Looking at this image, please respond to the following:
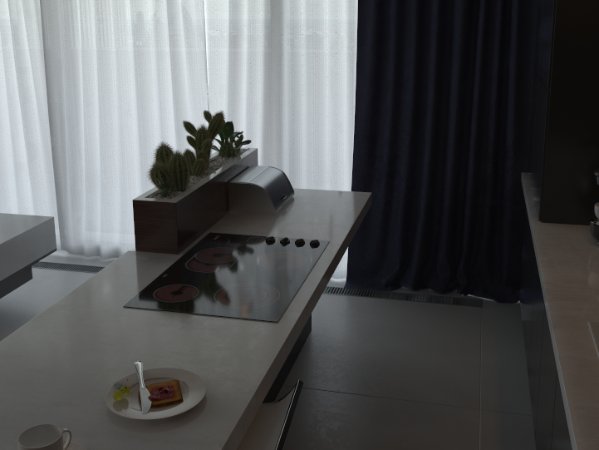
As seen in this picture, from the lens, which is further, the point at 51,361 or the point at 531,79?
the point at 531,79

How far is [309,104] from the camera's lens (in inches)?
168

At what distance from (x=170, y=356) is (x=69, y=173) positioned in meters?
3.07

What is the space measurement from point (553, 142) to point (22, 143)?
11.4 feet

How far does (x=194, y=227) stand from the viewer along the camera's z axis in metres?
2.93

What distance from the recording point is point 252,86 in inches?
171

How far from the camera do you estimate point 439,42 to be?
3.94 metres

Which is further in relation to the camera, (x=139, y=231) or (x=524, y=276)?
(x=524, y=276)

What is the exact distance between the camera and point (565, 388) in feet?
6.05

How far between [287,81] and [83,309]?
234 cm

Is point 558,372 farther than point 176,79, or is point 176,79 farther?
point 176,79

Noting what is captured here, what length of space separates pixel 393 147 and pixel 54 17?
2.28m

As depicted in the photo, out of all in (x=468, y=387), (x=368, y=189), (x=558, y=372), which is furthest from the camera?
(x=368, y=189)

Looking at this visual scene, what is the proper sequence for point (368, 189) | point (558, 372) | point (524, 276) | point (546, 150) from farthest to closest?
point (368, 189) > point (524, 276) > point (546, 150) > point (558, 372)

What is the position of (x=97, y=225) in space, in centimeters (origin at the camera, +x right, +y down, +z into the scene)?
(-135, 0, 492)

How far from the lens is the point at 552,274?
2.57 metres

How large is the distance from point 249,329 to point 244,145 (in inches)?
97.4

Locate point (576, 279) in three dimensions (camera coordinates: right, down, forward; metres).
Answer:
(0.94, 0.18, 2.52)

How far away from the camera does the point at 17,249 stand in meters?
3.87

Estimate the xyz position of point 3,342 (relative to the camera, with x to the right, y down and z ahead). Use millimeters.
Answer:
(-836, 329, 2103)

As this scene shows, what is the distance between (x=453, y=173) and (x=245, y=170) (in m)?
1.29

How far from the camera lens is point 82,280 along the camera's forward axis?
4.60 metres

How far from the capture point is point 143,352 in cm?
204
